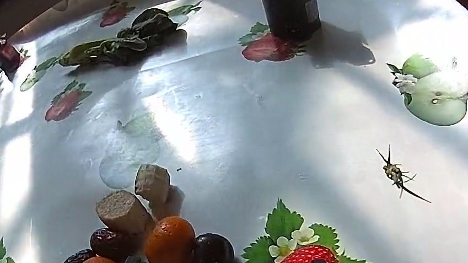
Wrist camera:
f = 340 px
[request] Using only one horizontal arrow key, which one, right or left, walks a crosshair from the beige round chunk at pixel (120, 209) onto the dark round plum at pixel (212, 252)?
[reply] right
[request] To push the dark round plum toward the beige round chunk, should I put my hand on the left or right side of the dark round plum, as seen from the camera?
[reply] right
